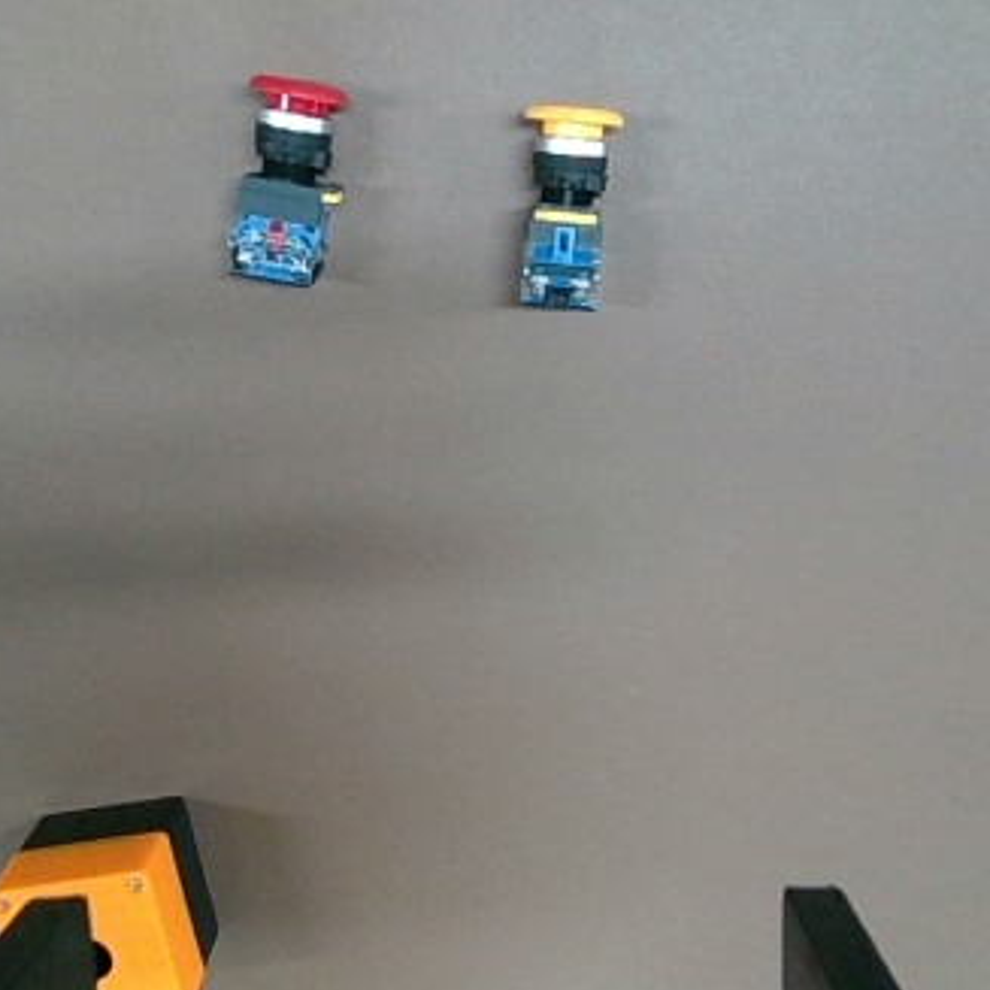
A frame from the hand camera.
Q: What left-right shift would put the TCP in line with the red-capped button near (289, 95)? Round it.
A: 7 centimetres to the left
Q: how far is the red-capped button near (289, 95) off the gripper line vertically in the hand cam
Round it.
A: 17 centimetres up
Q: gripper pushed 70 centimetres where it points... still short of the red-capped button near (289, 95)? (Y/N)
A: N
